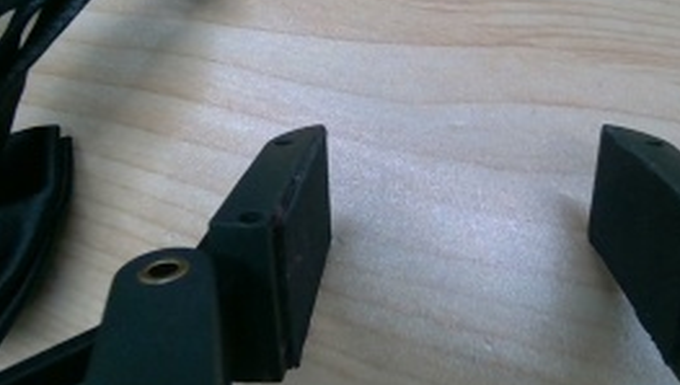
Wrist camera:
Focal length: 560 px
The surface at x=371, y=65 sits 13.0 cm from the camera.
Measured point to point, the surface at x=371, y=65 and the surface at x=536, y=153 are 4.3 cm apart.
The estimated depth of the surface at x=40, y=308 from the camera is 11.5 cm.
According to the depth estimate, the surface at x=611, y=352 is 9.7 cm from the camera.
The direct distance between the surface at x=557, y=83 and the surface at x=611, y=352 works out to 5.9 cm.
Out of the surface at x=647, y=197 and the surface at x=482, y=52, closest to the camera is the surface at x=647, y=197.
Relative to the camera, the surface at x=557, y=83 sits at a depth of 12.1 cm.
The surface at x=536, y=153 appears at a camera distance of 11.5 cm.
